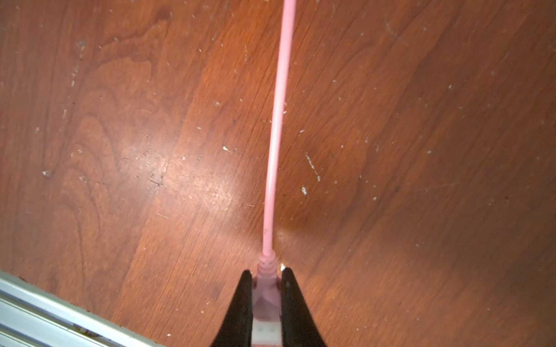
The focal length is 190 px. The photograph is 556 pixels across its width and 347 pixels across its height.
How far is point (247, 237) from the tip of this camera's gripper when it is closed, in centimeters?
4.4

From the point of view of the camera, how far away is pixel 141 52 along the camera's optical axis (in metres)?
0.115

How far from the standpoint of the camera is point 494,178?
12.4 centimetres

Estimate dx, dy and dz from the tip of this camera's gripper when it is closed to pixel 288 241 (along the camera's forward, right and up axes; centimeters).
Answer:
(4.1, 1.6, 0.3)

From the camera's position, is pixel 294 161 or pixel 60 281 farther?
pixel 60 281

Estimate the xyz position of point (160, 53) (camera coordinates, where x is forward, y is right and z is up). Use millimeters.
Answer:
(115, -62, 64)

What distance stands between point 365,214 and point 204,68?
0.134m

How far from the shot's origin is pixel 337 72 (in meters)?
0.114

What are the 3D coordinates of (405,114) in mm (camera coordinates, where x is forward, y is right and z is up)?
(117, 84, 31)

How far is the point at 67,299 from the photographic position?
152mm

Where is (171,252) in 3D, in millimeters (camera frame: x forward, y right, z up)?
(140, -68, -56)

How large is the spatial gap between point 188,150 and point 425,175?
152 millimetres

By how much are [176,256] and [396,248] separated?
0.507 feet

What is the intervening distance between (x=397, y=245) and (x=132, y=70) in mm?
201

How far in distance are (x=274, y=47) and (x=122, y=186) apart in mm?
129

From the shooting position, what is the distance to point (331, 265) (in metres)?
0.138

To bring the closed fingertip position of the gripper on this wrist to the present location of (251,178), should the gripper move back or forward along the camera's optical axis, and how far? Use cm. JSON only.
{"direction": "forward", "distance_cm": 3.3}

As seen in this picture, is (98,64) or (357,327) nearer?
(98,64)

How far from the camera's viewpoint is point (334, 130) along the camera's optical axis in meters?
0.120

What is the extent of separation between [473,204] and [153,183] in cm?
21.1

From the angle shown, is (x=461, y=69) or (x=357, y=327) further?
(x=357, y=327)

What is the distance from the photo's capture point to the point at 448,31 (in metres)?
0.108

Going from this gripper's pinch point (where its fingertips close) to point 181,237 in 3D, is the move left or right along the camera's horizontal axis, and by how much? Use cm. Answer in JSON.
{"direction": "left", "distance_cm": 5.9}

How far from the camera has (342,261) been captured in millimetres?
138

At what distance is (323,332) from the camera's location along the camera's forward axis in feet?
0.492
